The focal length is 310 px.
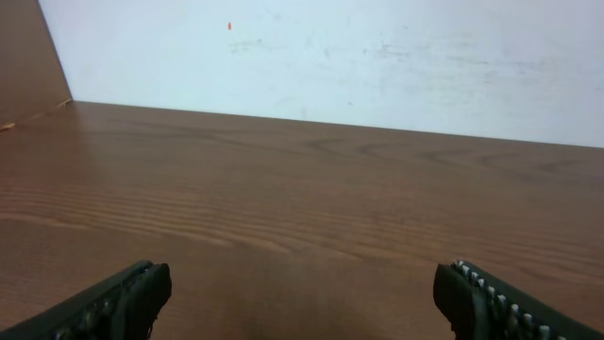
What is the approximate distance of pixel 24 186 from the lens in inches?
15.35

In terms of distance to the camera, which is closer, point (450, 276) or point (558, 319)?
point (558, 319)

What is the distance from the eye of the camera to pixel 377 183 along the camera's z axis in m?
0.44

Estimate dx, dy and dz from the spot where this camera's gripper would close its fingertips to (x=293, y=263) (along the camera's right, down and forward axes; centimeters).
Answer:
(-1.0, 6.0, 21.5)

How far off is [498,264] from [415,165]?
202 mm

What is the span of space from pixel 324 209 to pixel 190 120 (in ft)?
1.15

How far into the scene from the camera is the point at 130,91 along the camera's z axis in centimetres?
61.8

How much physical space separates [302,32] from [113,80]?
39.2 centimetres

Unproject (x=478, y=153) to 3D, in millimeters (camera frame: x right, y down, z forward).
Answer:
(309, -30, 540)

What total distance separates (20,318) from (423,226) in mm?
394

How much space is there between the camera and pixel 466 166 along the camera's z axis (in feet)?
1.63

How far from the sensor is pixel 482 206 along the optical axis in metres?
0.41

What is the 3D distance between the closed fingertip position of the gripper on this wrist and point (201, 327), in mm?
197

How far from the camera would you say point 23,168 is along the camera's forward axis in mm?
423

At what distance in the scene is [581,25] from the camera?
49.3 centimetres

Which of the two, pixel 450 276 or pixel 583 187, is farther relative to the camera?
pixel 583 187

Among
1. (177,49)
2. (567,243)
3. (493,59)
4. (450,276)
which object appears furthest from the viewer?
(177,49)

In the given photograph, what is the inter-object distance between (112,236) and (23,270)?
75mm

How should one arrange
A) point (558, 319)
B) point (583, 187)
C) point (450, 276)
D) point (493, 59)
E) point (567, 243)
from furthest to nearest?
point (493, 59) > point (583, 187) > point (567, 243) > point (450, 276) > point (558, 319)

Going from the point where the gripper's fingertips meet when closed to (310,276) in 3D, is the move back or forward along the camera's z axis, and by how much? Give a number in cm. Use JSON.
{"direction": "forward", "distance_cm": 20.2}

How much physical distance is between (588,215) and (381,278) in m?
0.32

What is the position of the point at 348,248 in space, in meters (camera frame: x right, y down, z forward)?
(0.048, 0.084, 0.330)

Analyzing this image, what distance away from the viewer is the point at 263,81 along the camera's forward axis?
1.913 ft

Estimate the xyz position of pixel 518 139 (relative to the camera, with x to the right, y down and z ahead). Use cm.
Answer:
(42.1, -6.1, 59.8)

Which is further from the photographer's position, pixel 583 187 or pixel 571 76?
pixel 571 76

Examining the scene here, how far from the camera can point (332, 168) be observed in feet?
1.54

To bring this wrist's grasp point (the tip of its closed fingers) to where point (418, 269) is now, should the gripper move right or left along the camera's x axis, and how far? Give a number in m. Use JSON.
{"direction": "right", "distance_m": 0.117}
